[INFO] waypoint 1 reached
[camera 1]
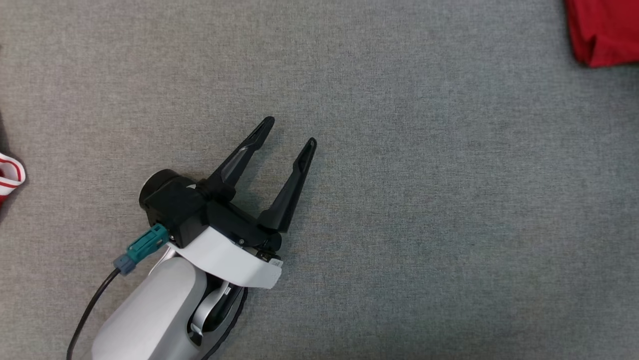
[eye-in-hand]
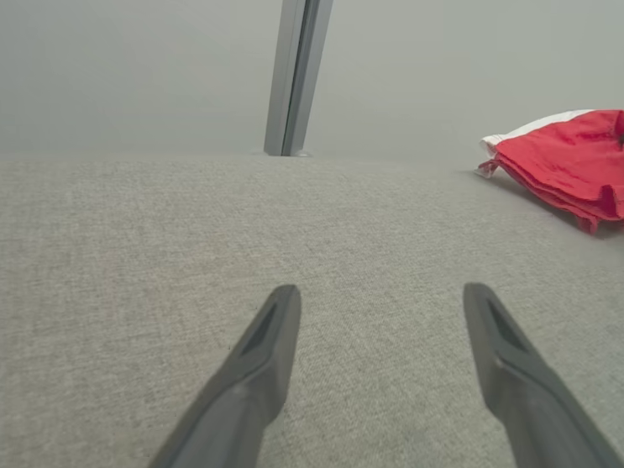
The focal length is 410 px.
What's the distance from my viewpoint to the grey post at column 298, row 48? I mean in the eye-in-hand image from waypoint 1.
58.7 cm.
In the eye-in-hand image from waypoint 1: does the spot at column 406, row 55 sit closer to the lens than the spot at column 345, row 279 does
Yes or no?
No.
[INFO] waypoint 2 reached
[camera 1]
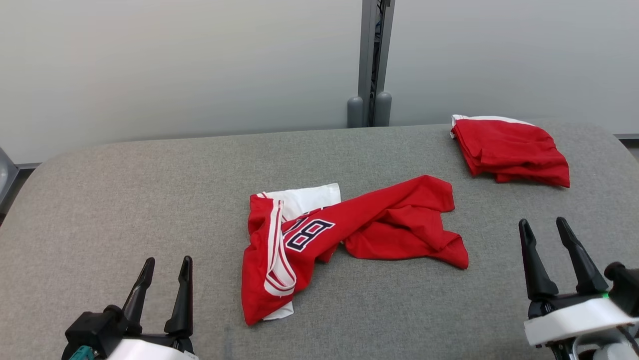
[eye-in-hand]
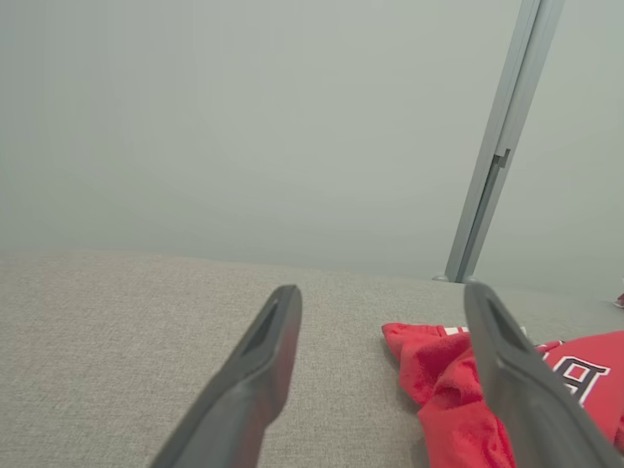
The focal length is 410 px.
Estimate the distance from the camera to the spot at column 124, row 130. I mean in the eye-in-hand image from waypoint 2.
70.6 cm.
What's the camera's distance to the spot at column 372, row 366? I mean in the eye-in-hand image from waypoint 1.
17.2 cm.
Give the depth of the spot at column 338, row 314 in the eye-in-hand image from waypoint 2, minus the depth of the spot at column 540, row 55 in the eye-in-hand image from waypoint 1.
-35.0 cm.
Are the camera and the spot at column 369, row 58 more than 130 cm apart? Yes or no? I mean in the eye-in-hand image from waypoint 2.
No.
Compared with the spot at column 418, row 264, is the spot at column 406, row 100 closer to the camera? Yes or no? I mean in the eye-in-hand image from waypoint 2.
Yes.
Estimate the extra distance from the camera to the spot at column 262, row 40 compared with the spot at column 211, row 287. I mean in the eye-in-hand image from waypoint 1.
35.2 cm.
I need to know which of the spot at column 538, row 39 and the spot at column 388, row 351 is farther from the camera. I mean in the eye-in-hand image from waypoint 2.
The spot at column 538, row 39.
